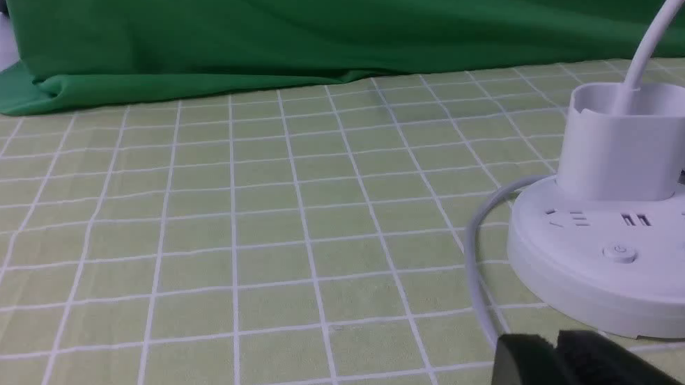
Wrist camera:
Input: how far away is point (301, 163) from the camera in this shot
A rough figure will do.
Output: 504 millimetres.
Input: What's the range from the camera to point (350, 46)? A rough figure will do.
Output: 647 millimetres.
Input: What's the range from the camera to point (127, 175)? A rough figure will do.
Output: 494 millimetres.
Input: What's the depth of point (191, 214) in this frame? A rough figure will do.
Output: 444 millimetres.
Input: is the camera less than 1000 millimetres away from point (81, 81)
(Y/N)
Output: Y.
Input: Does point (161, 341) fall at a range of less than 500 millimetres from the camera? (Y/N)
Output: Y.
